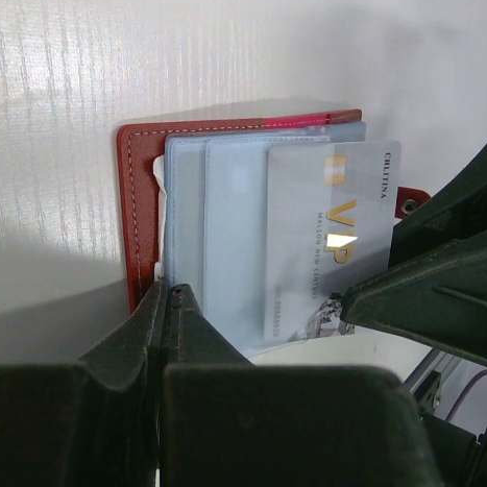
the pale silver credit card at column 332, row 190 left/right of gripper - right
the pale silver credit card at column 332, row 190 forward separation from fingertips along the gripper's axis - 0.032 metres
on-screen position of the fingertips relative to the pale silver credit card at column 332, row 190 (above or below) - below
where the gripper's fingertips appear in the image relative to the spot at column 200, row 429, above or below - above
